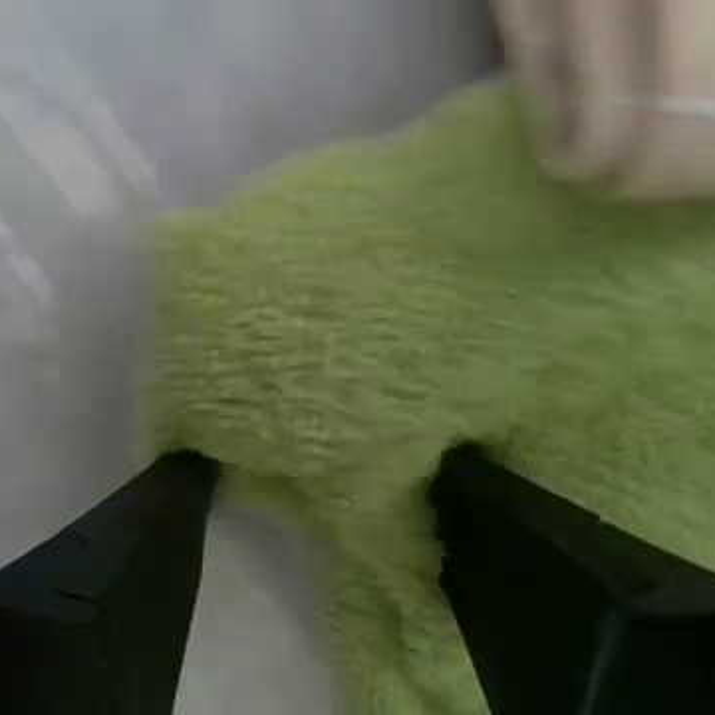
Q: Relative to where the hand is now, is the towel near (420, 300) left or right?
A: right
